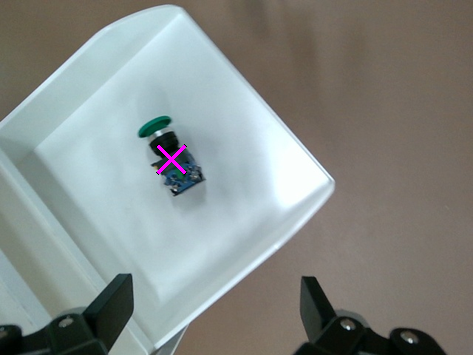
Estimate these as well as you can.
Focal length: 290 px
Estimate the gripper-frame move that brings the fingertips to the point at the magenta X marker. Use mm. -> 55 millimetres to the left; 64 millimetres up; 132 millimetres forward
